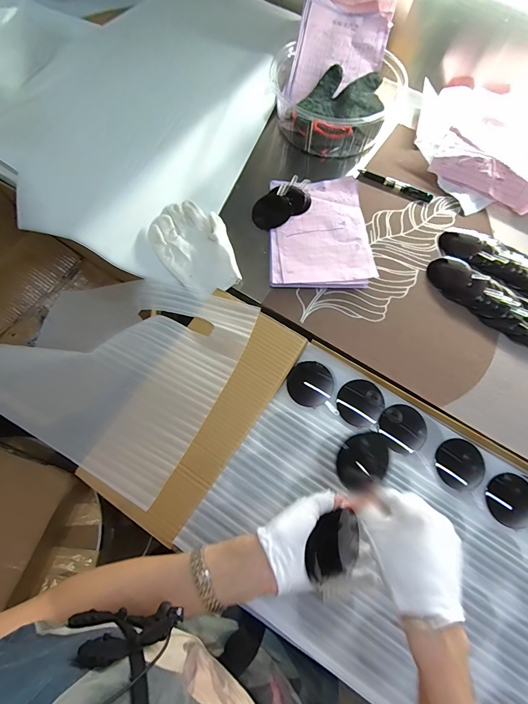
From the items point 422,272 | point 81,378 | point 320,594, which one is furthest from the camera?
point 422,272

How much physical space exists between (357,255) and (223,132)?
0.325 m

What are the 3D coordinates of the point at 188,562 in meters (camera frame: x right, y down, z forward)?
(-0.074, 0.207, 0.336)

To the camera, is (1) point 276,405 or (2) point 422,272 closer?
(1) point 276,405

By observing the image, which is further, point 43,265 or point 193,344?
point 43,265

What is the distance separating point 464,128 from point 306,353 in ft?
1.624

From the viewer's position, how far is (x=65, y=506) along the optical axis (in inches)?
29.60

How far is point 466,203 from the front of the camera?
59.8 centimetres

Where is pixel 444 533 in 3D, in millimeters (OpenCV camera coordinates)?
(163, 163, 309)

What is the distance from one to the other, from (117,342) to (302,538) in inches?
13.09

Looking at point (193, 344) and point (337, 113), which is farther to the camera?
point (337, 113)

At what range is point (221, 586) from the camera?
32.1 cm

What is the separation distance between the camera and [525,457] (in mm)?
437

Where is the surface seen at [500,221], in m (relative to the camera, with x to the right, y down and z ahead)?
(0.409, -0.225, 0.592)

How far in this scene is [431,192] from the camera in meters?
0.602

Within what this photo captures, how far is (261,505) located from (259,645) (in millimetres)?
139

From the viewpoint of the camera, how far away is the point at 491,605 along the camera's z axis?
1.319 ft

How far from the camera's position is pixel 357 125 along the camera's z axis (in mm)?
589

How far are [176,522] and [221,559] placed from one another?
4.10 inches

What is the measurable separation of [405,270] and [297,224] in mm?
189

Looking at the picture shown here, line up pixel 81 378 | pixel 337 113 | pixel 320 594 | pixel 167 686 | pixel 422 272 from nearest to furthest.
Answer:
pixel 167 686, pixel 320 594, pixel 81 378, pixel 422 272, pixel 337 113

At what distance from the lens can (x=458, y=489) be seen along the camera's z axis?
1.453 ft

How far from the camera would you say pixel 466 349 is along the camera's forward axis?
0.499 metres
